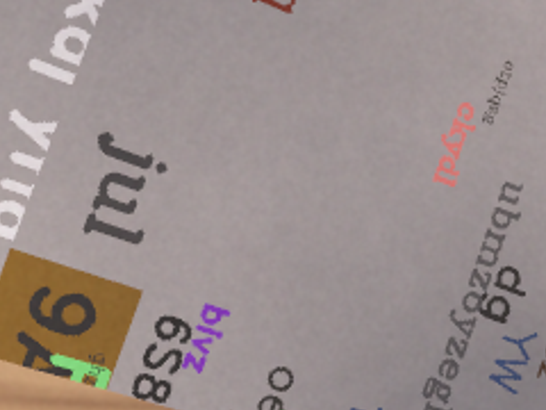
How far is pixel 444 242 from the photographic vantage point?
5.73 inches

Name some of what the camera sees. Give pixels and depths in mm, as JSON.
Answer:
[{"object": "book", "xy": [342, 101], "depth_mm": 141}]

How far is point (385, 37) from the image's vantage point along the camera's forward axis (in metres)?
0.142

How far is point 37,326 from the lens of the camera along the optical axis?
13.1cm

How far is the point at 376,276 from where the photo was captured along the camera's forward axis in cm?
14.3

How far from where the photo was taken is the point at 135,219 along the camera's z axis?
0.134 metres

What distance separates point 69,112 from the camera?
0.131 m

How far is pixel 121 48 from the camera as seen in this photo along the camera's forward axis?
0.435 ft

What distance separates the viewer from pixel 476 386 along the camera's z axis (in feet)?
0.486
